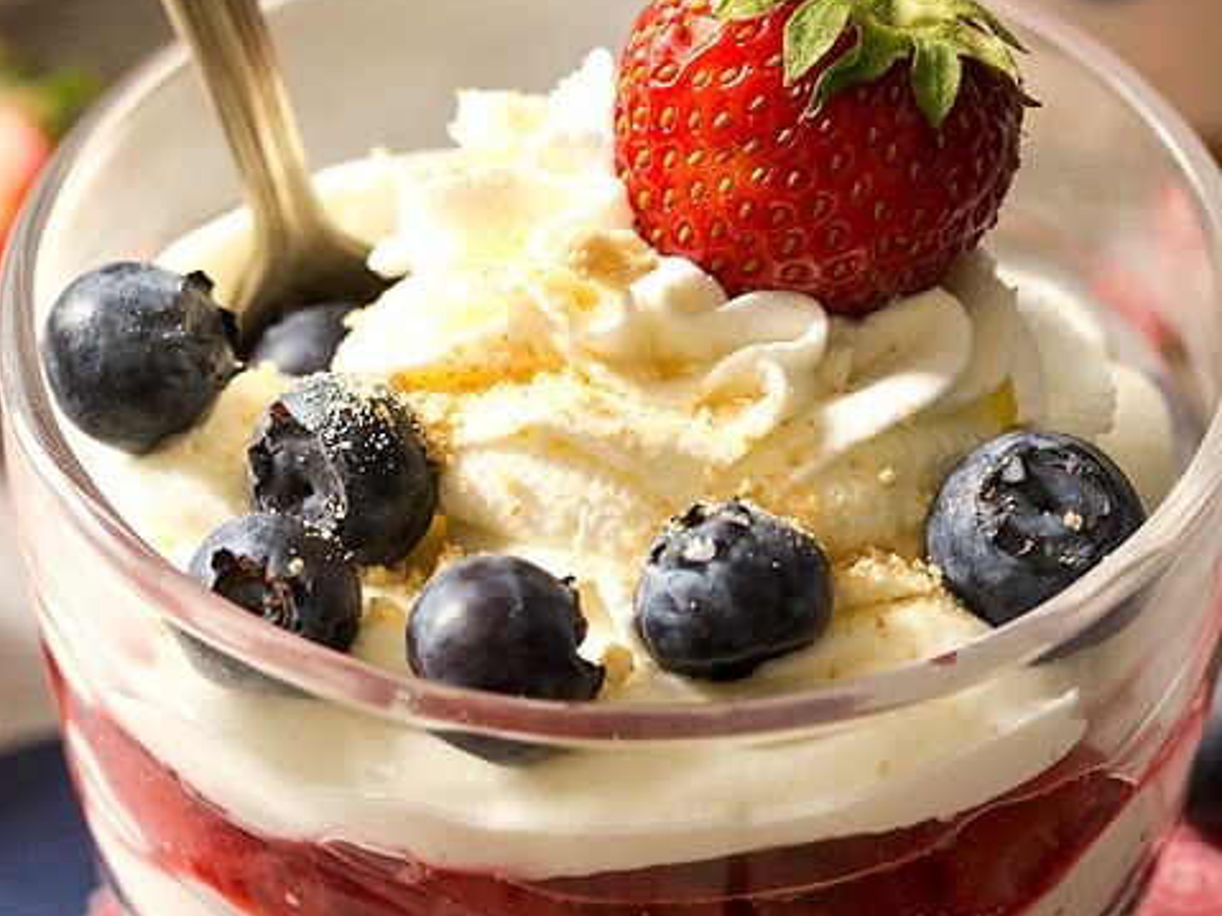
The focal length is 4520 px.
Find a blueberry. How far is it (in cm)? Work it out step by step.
Location: (1026, 519)
Opposite edges: (934, 565), (1121, 470)
Apparent size = √((1121 − 934)² + (565 − 470)²) = 210 px
Physical size ≈ 1.6 cm
Distance = focal length × physical size / apparent size = 4520 × 1.6 / 210 = 34.4 cm
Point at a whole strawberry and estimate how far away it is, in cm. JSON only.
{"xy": [825, 108], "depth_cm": 35.7}
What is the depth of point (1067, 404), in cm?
37.7
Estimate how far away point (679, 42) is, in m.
0.36
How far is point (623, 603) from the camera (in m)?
0.35
